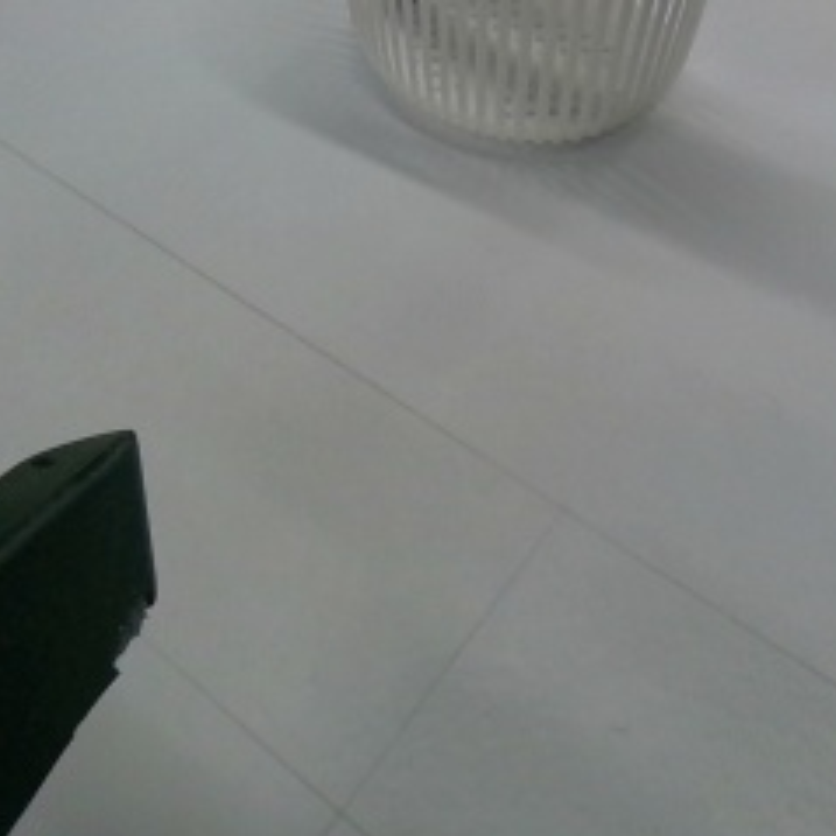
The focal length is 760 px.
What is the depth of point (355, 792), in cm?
17.6
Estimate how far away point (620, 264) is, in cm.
24.4
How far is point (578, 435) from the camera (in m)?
0.216
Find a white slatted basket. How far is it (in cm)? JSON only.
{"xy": [529, 71], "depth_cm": 23.6}
